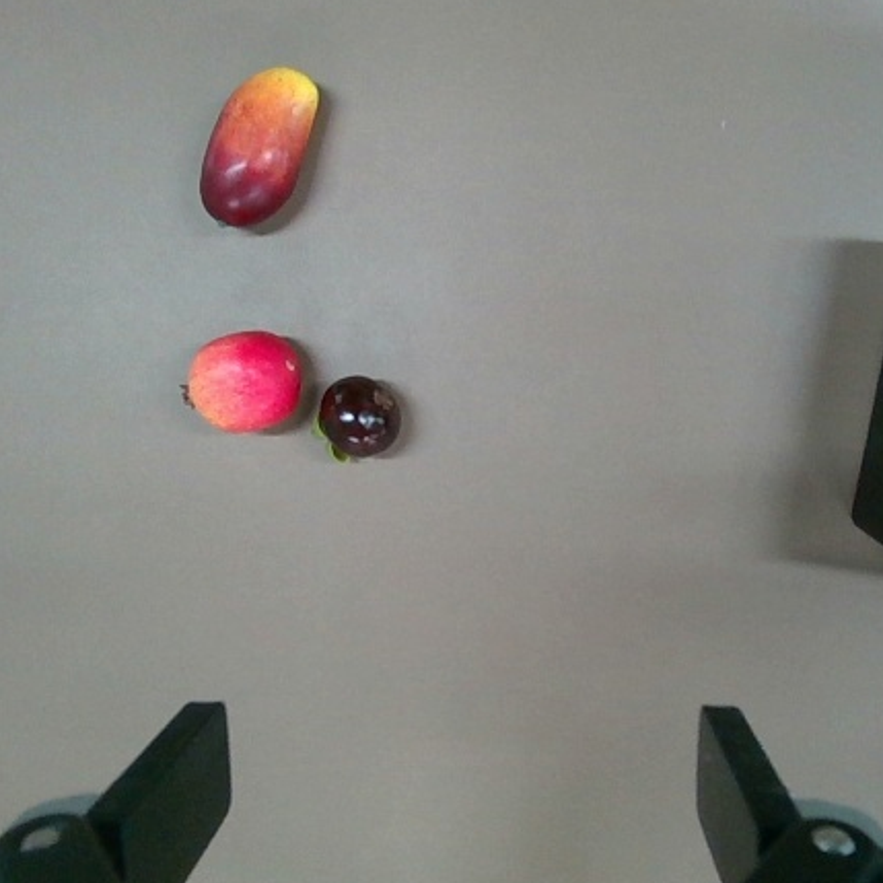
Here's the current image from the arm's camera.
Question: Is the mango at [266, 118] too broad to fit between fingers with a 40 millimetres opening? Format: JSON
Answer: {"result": true}

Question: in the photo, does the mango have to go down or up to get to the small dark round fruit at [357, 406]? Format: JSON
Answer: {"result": "down"}

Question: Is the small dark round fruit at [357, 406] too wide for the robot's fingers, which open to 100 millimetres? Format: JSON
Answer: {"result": false}

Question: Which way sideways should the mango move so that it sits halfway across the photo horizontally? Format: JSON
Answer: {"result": "right"}

